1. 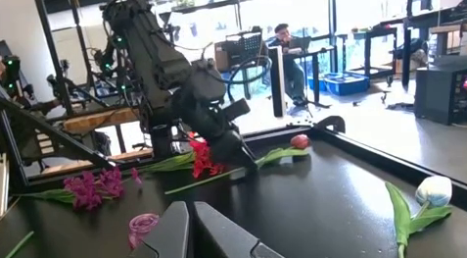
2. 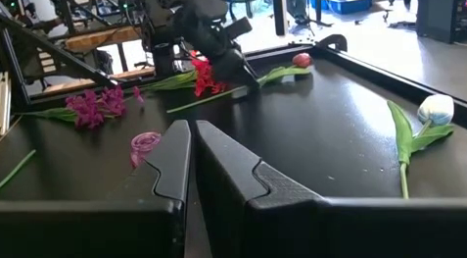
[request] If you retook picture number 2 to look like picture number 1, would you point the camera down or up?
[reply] up
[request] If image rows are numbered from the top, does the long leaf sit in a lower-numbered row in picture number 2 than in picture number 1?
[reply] yes
